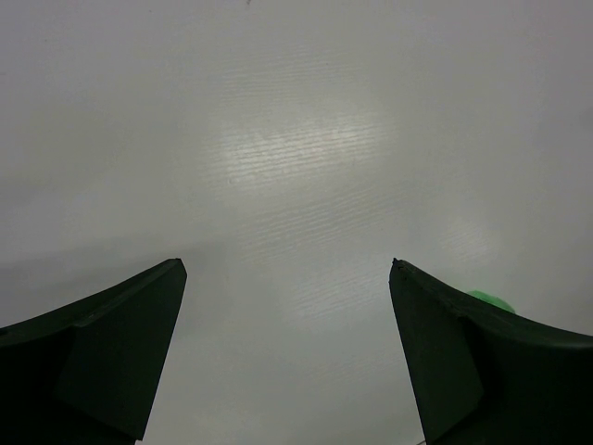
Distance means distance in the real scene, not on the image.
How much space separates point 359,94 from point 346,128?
3.3 cm

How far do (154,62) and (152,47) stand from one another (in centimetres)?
1.0

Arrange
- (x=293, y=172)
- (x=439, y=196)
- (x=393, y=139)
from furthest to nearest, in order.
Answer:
(x=439, y=196)
(x=393, y=139)
(x=293, y=172)

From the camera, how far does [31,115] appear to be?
0.795ft

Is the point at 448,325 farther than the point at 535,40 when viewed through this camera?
No

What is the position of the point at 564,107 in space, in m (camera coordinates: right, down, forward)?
(0.316, -0.138, 0.429)

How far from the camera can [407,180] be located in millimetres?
358

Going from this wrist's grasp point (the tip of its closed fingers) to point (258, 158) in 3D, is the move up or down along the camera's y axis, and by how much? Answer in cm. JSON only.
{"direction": "up", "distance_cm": 7.1}

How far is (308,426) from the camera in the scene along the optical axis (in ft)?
1.14

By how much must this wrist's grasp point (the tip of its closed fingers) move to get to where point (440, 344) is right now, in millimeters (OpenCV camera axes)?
(45, 14, -52)

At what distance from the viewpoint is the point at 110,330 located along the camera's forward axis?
0.09 meters

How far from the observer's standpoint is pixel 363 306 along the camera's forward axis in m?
0.35

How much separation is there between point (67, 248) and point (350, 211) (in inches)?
9.06

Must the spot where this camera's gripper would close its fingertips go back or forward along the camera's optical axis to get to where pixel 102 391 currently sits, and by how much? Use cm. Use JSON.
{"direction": "back", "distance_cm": 6.0}

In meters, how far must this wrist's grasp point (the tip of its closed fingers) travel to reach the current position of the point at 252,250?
0.16

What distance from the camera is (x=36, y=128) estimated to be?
0.800 feet

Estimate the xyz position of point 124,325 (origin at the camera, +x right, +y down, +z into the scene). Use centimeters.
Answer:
(-4.9, 2.9, 10.0)

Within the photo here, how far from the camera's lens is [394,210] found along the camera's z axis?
1.167 feet

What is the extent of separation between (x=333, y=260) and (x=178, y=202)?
0.479 feet

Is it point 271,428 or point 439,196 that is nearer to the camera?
point 271,428

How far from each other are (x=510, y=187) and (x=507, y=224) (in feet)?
0.14

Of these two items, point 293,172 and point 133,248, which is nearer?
point 133,248

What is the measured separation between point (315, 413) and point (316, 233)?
175mm

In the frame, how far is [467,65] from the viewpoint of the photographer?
0.37 m

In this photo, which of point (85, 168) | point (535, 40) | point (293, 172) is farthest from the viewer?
point (535, 40)

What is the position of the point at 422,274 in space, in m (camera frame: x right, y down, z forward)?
(0.041, 0.017, 0.122)

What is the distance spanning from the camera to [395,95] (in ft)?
1.12
